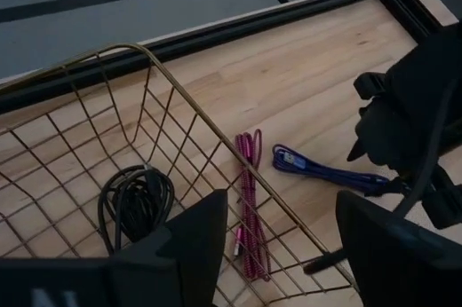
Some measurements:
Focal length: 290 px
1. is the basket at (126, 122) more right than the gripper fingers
No.
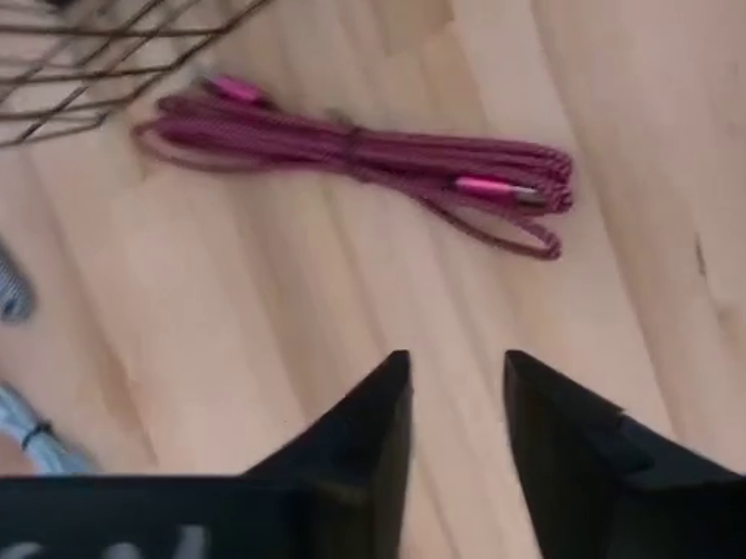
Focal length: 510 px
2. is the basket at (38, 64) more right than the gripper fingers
No.
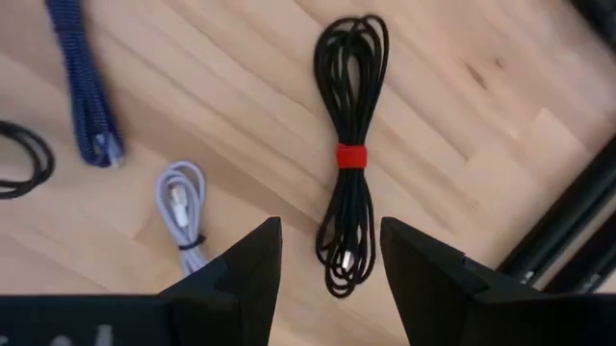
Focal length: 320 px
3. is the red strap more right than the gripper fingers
Yes.
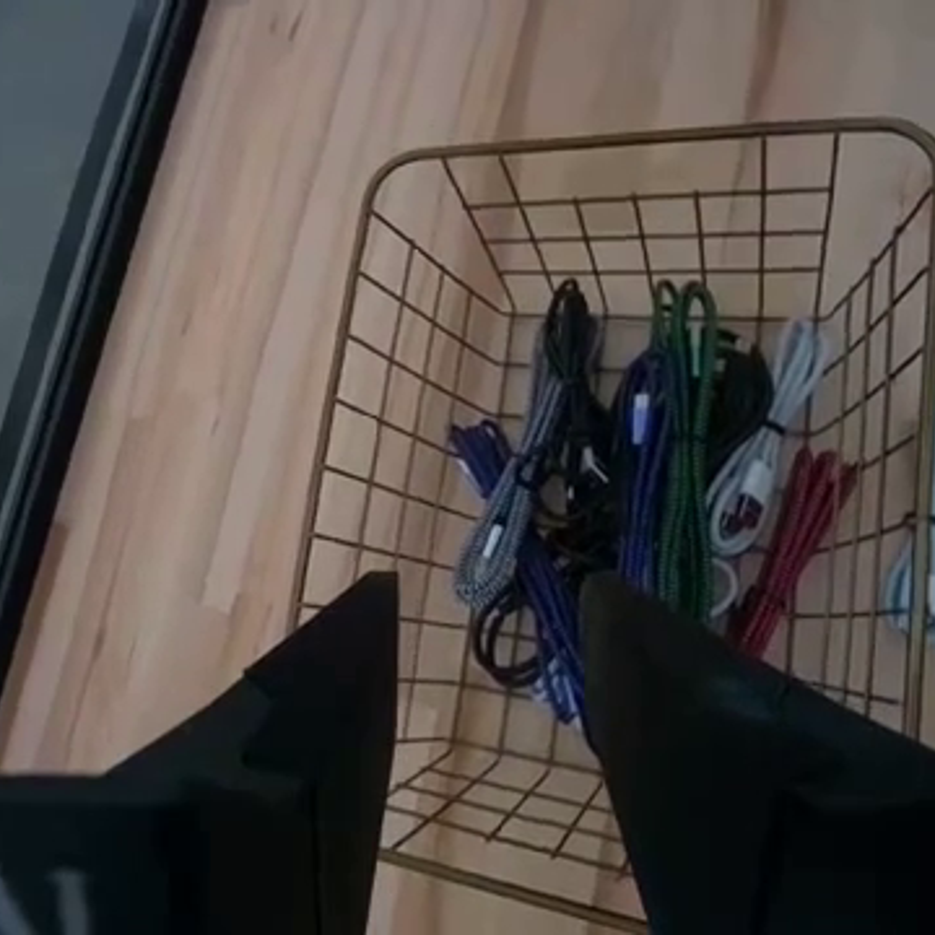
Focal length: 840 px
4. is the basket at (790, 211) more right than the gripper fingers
Yes.
